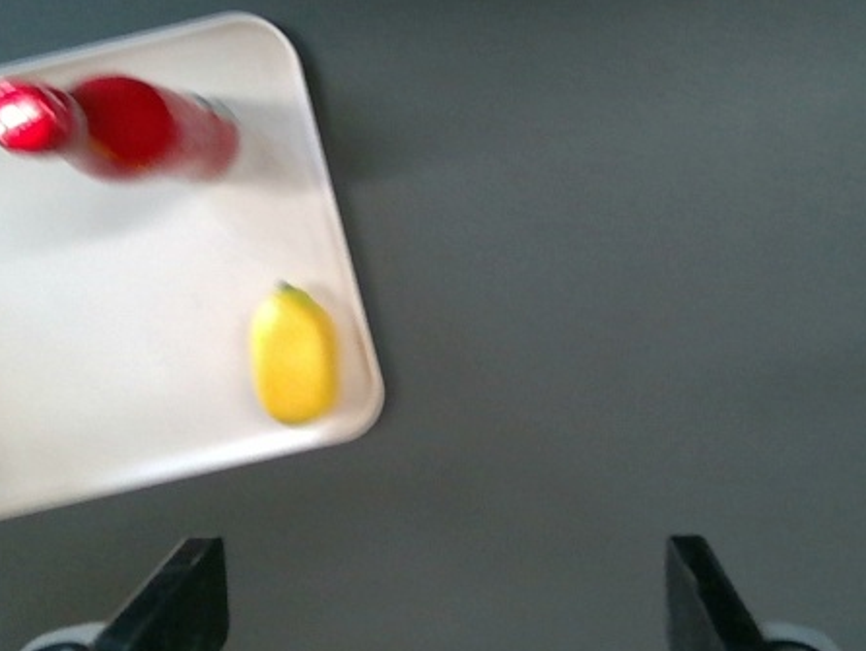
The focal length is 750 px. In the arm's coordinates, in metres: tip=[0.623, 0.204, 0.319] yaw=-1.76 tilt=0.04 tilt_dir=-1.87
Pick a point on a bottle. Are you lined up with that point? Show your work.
Bottle: at (119, 127)
Where the gripper would land: (452, 310)
Gap right in the image ~ -0.137 m
Gap up in the image ~ 0.105 m
Image right, in the arm's axes = (cos(yaw), sin(yaw)) = (cos(-1.76), sin(-1.76)) = (-0.188, -0.982)
Image up, in the arm's axes = (-sin(yaw), cos(yaw)) = (0.982, -0.188)
Move = gap right * image right + gap up * image up = -0.137 * (-0.188, -0.982) + 0.105 * (0.982, -0.188) = (0.129, 0.115) m
Goal = tip + move = (0.623, 0.204) + (0.129, 0.115) = (0.752, 0.319) m
Distance to move = sqrt(0.129**2 + 0.115**2) = 0.173 m
Lined up (within 0.02 m)? 0.173 >= 0.02, so no
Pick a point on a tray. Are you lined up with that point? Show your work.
Tray: at (51, 315)
Where the gripper would land: (452, 310)
Gap right in the image ~ -0.249 m
Gap up in the image ~ 0.004 m
Image right, in the arm's axes = (cos(yaw), sin(yaw)) = (cos(-1.76), sin(-1.76)) = (-0.188, -0.982)
Image up, in the arm's axes = (-sin(yaw), cos(yaw)) = (0.982, -0.188)
Move = gap right * image right + gap up * image up = -0.249 * (-0.188, -0.982) + 0.004 * (0.982, -0.188) = (0.051, 0.244) m
Goal = tip + move = (0.623, 0.204) + (0.051, 0.244) = (0.674, 0.448) m
Distance to move = sqrt(0.051**2 + 0.244**2) = 0.249 m
Lined up (within 0.02 m)? 0.249 >= 0.02, so no
